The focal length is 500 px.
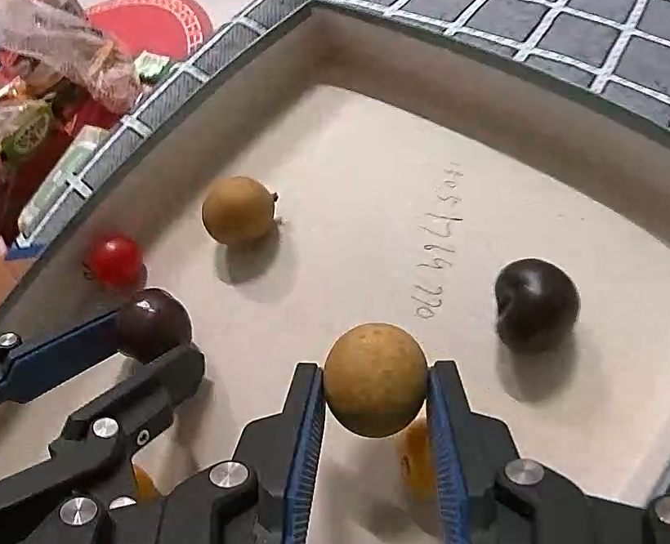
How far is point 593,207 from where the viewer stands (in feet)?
0.515

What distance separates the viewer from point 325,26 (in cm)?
20.7

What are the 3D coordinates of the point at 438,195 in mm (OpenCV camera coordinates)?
(37, -27, 176)

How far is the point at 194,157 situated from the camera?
0.661 ft

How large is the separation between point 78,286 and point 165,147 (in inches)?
2.67

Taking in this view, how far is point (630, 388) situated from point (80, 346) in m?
0.172

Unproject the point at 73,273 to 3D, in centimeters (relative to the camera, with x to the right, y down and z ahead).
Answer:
(-10.8, 0.1, 18.6)

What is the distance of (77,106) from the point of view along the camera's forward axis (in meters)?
0.570

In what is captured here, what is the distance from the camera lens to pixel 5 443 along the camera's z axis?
17.9cm

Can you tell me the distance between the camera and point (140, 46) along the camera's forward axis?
66.8 cm

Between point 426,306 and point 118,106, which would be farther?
point 118,106

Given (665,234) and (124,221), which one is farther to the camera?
(124,221)

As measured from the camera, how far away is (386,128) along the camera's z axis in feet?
0.647

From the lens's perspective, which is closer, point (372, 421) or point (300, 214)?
point (372, 421)

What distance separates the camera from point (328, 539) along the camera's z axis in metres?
0.134

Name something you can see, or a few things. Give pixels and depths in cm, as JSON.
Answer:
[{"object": "tan round fruit", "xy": [374, 377], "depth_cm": 10.9}, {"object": "red tomato", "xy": [115, 258], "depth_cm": 18.4}, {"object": "cream tray", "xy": [548, 118], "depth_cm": 15.8}, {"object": "dark purple plum", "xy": [153, 322], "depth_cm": 15.4}, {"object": "orange fruit", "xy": [416, 457], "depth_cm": 12.9}]

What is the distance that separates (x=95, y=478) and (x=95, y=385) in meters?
0.095

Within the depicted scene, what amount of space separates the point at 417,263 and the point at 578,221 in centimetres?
5.8
